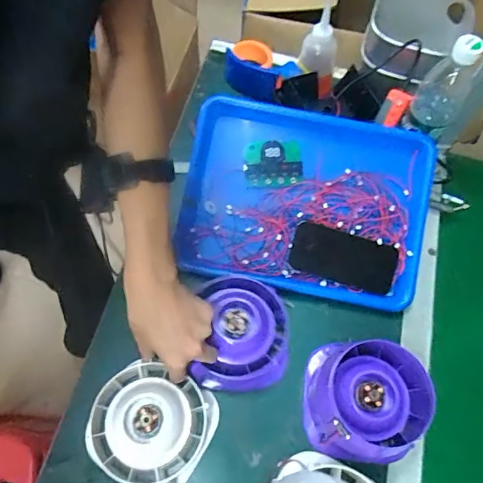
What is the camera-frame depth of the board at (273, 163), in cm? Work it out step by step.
Opposite edges: (242, 165), (302, 165)
True size across the line of sight ≈ 8.6 cm
Size in the image = 302 - 242 = 60 px
Focal length ≈ 450 px
Depth = focal length × true size / size in the image = 450 × 8.6 / 60 = 64.5 cm
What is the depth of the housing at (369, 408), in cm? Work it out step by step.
Opposite edges: (302, 401), (435, 401)
True size across the line of sight ≈ 15.5 cm
Size in the image = 435 - 302 = 133 px
Depth = focal length × true size / size in the image = 450 × 15.5 / 133 = 52.4 cm
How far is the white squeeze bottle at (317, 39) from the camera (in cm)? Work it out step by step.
Opposite edges: (327, 0), (314, 72)
True size across the line of sight ≈ 11.5 cm
Size in the image = √((327 - 314)² + (72 - 0)²) = 73 px
Depth = focal length × true size / size in the image = 450 × 11.5 / 73 = 70.9 cm
